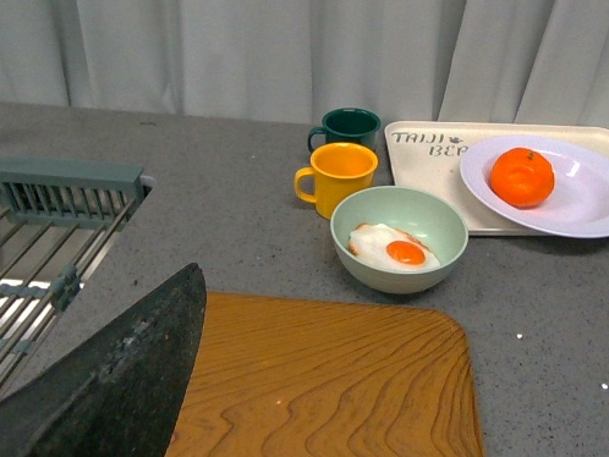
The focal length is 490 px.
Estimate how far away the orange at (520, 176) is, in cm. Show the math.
True size ≈ 7.5 cm
Edges: (500, 156), (544, 200)
Apparent size = sqrt((544 - 500)^2 + (200 - 156)^2) = 62 px
Depth = focal length * true size / apparent size = 490 * 7.5 / 62 = 59.3 cm
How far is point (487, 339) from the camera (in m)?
0.440
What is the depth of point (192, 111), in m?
0.790
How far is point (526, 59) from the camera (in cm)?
72.6
